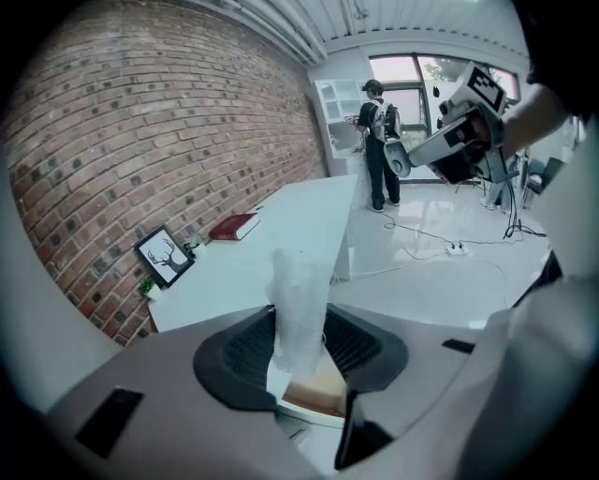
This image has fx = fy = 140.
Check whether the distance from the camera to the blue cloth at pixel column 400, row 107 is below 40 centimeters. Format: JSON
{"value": null}
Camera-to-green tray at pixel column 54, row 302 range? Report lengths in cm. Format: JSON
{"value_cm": null}
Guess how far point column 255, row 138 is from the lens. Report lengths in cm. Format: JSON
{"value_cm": 87.5}
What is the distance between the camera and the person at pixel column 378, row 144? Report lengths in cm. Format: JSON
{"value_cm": 136.3}
